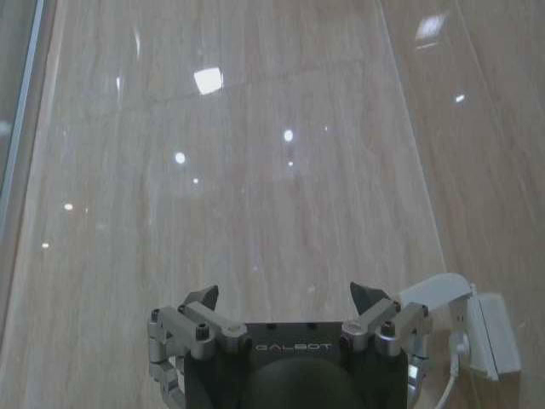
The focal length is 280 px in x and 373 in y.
Input: delta depth the spot at (335, 240) vs the spot at (528, 185)?
Output: Something like 268 millimetres.
Input: how far is the spot at (276, 178) from the spot at (335, 240) in real life
Output: It comes to 194 millimetres.
Input: distance camera the spot at (276, 178)
Output: Depth: 715 millimetres.
Input: Quick one: depth of the spot at (395, 74)?
Output: Roughly 754 millimetres from the viewpoint.
Input: So how far is the spot at (83, 285) from the spot at (395, 74)?
Output: Approximately 928 millimetres.
Input: what is distance of the spot at (140, 136) to the camera
Output: Around 799 millimetres.
Input: Of the two, the spot at (83, 285) and the spot at (107, 144), which is closest to the camera?
Output: The spot at (83, 285) is nearer the lens.
